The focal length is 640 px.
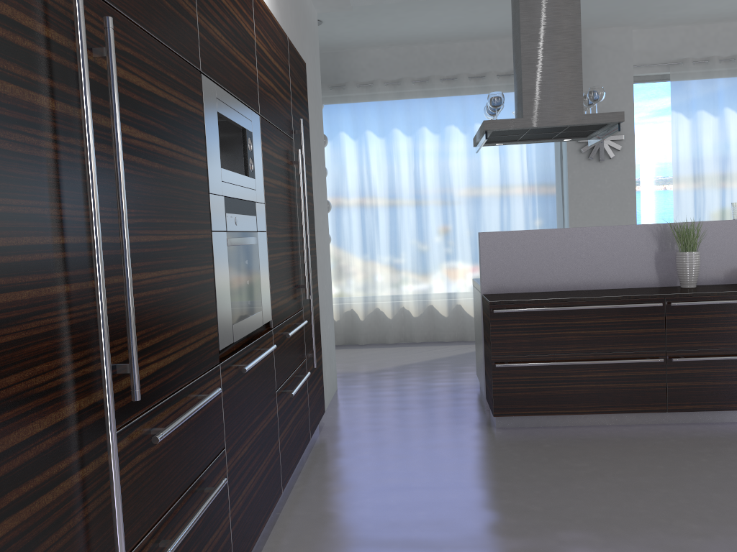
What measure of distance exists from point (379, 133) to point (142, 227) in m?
6.05

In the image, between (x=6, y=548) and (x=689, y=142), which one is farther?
(x=689, y=142)

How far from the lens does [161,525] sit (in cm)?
168

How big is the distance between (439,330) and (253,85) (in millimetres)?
5137

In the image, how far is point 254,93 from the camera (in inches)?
113

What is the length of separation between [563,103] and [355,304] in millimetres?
3835

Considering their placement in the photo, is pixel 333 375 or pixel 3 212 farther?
pixel 333 375

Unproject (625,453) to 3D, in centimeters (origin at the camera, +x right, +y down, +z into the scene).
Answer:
(147, 102, 365)

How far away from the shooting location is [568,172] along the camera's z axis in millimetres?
7275

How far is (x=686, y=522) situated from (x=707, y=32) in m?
6.33

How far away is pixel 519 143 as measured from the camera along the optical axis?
539 centimetres

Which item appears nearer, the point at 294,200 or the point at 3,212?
the point at 3,212

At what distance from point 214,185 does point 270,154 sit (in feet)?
3.08

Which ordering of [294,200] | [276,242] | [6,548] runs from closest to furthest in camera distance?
[6,548]
[276,242]
[294,200]

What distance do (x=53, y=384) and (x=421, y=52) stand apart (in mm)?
6958

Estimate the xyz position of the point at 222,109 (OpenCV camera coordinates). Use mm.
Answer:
(-545, -623, 2386)

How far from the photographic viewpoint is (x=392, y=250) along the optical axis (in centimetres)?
755

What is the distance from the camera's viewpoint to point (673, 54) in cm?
724

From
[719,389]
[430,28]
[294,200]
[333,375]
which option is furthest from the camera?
[430,28]

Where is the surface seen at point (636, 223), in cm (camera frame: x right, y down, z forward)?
(305, -60, 725)

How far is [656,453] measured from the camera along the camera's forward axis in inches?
143

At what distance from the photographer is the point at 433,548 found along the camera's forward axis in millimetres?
2670

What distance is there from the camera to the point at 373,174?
7.56m
